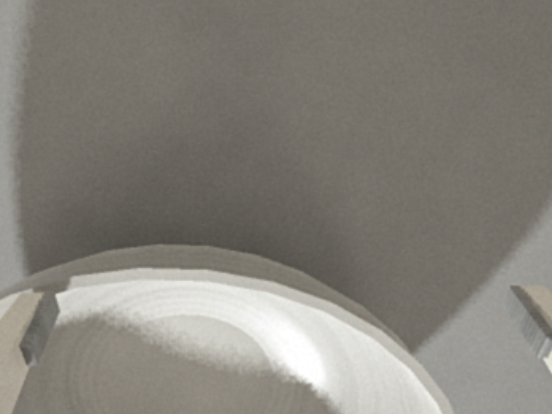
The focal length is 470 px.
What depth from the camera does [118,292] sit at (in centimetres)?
16.1

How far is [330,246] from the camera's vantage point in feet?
0.572

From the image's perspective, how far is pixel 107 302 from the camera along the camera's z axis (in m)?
0.164

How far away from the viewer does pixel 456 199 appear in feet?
0.565

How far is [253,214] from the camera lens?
0.546 ft

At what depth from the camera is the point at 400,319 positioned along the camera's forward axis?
190mm

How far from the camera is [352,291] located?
0.599 feet

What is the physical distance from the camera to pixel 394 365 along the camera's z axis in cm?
14.9

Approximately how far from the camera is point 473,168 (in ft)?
0.552
